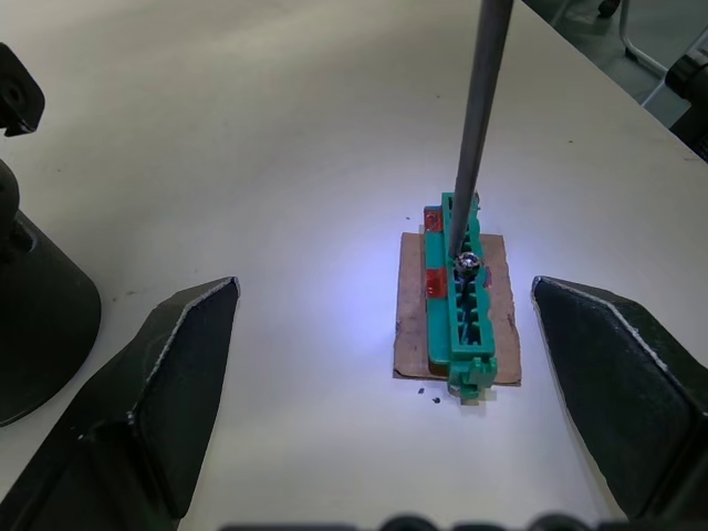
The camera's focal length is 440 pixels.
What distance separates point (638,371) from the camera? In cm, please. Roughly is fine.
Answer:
I'd say 7 cm.
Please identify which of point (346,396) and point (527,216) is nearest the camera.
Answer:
Closer: point (346,396)
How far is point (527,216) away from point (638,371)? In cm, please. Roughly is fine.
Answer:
Around 6 cm.
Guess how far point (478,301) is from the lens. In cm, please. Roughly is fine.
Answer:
Roughly 9 cm.
